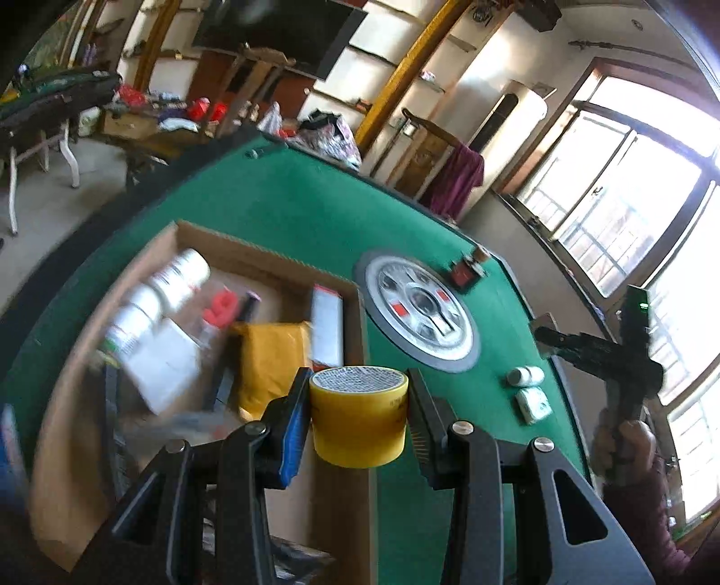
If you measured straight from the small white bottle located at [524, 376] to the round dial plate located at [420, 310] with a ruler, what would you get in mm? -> About 197 millimetres, straight-line.
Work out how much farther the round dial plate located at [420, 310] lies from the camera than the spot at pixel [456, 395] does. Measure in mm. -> About 79 millimetres.
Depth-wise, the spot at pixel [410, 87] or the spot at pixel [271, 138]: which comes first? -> That's the spot at pixel [271, 138].
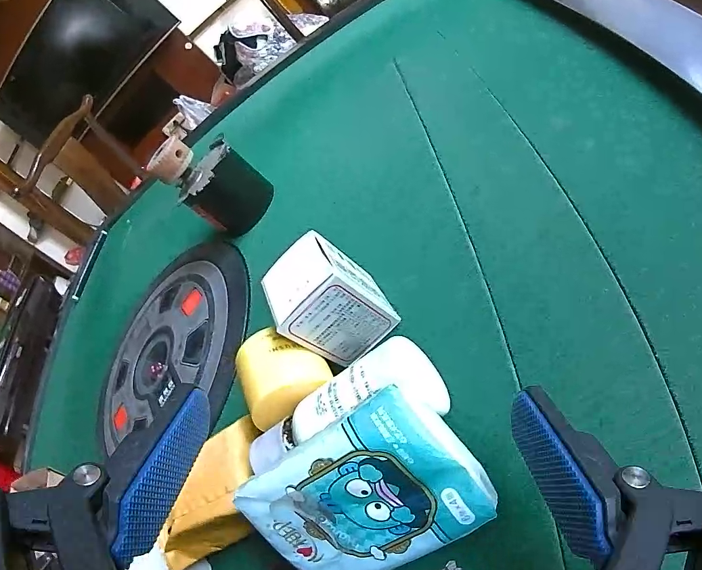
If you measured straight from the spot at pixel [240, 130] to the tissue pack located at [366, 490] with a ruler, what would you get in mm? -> About 459 millimetres, straight-line.
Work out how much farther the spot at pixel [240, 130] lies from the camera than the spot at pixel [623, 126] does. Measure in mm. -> About 314 millimetres.
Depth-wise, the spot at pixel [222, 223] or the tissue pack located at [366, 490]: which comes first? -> That's the tissue pack located at [366, 490].
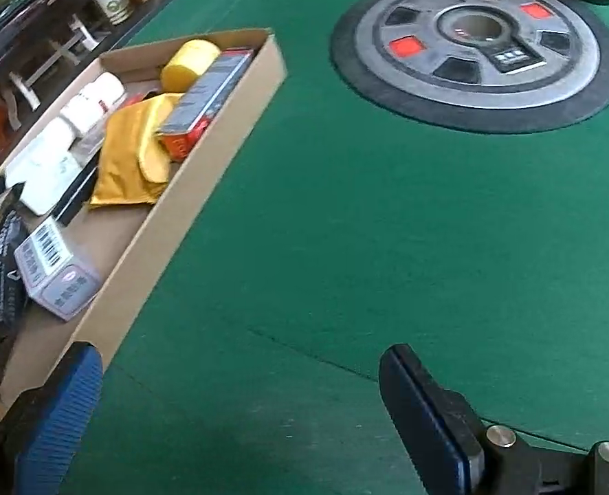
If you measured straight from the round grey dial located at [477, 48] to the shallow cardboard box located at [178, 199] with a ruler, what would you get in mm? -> About 223 millimetres, straight-line.
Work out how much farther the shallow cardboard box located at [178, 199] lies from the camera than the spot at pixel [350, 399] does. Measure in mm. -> About 52 millimetres.
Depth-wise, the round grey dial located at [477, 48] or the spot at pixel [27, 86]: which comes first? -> That's the round grey dial located at [477, 48].
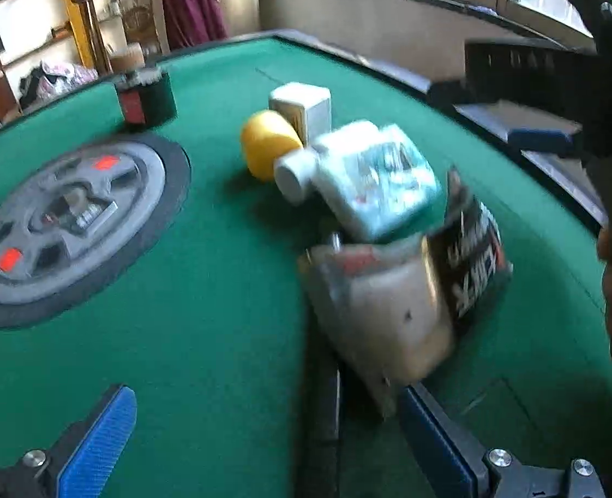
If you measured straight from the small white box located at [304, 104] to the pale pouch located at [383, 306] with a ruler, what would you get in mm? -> About 159 millimetres, straight-line.
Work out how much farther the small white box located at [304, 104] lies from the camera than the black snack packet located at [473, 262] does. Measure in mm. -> About 84 millimetres.
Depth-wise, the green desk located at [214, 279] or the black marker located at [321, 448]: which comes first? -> That's the black marker.
